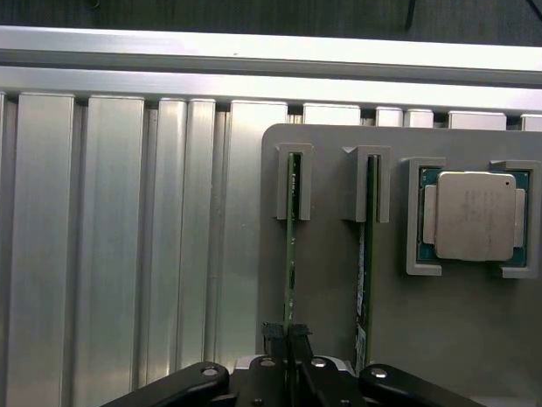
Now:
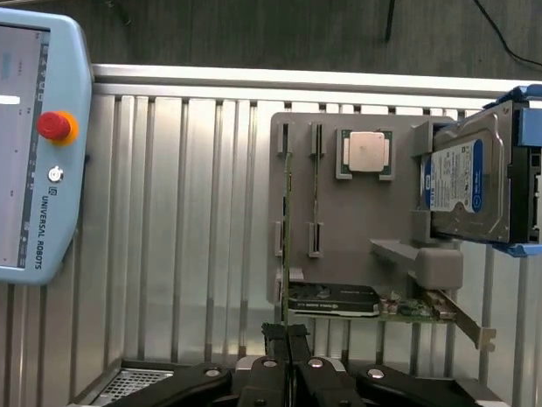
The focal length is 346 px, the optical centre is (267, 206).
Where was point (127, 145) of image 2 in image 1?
out of view
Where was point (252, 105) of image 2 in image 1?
[220, 109]
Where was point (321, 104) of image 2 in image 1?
[365, 108]
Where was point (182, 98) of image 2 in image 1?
[74, 94]
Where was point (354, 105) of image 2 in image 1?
[434, 110]
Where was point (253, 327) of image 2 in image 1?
out of view
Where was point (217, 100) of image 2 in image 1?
[147, 98]
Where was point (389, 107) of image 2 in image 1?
[508, 114]
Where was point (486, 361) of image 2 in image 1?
out of view
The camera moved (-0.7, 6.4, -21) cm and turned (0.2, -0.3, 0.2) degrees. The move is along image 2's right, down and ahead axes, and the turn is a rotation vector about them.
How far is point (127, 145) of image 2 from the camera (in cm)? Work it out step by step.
In image 1: out of view, so can't triangulate
Depth ≈ 39.9 cm
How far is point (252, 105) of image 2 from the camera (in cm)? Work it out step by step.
In image 1: (220, 109)
Lens distortion: small
Without the rotation = (220, 109) rotated by (-0.2, 0.3, -0.2) degrees = (222, 111)
Parallax in x = 222 - 252 = -30 px
Pixels from centre = 222 - 267 = -45 px
Depth = (focal length · move right - pixels from centre · move ahead) / parallax = (346 · (-0.7) - (-45) · (-21)) / (-30) = (-242.2 - 945) / (-30) = -1187.2 / (-30) = 39.6 cm
